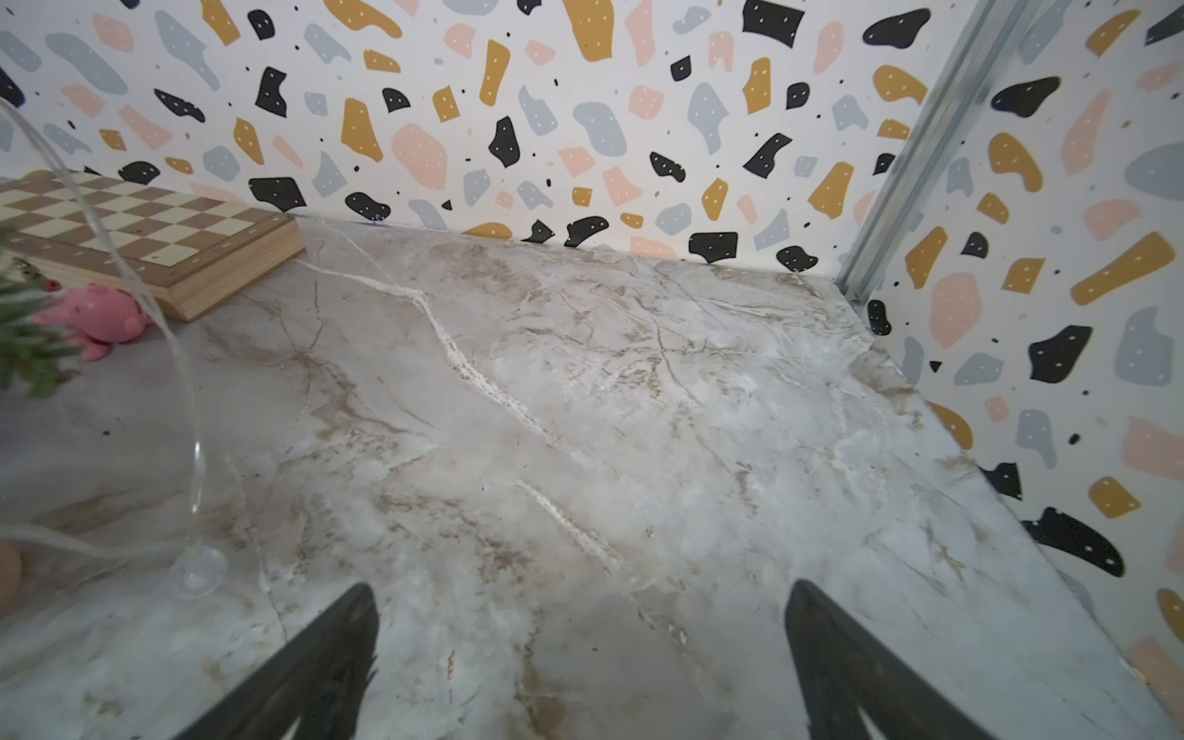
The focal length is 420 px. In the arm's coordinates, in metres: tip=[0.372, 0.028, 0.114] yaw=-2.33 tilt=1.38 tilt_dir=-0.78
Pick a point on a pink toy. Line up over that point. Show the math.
Pink toy: pixel (105, 317)
Spot straight below the gripper: (559, 735)
Gap right in the picture ≈ -0.299 m
Gap up in the picture ≈ 0.179 m
Picture right, in the arm's axes = (cos(yaw), sin(yaw)) = (cos(-2.33), sin(-2.33)) = (-0.688, -0.725)
Picture up, in the arm's axes = (-sin(yaw), cos(yaw)) = (0.725, -0.688)
Move = gap right × picture right + gap up × picture up = -0.299 × (-0.688, -0.725) + 0.179 × (0.725, -0.688) = (0.335, 0.094) m
Target = tip + move = (0.372, 0.028) + (0.335, 0.094) = (0.707, 0.122) m
Distance to move = √(0.335² + 0.094²) = 0.348 m
Already lined up (within 0.02 m)? 0.348 ≥ 0.02, so no
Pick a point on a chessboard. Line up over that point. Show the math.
Chessboard: pixel (199, 248)
Spot straight below the gripper: (559, 735)
Gap right in the picture ≈ -0.288 m
Gap up in the picture ≈ 0.252 m
Picture right, in the arm's axes = (cos(yaw), sin(yaw)) = (cos(-2.33), sin(-2.33)) = (-0.688, -0.725)
Picture up, in the arm's axes = (-sin(yaw), cos(yaw)) = (0.725, -0.688)
Move = gap right × picture right + gap up × picture up = -0.288 × (-0.688, -0.725) + 0.252 × (0.725, -0.688) = (0.381, 0.035) m
Target = tip + move = (0.372, 0.028) + (0.381, 0.035) = (0.753, 0.063) m
Distance to move = √(0.381² + 0.035²) = 0.383 m
Already lined up (within 0.02 m)? 0.383 ≥ 0.02, so no
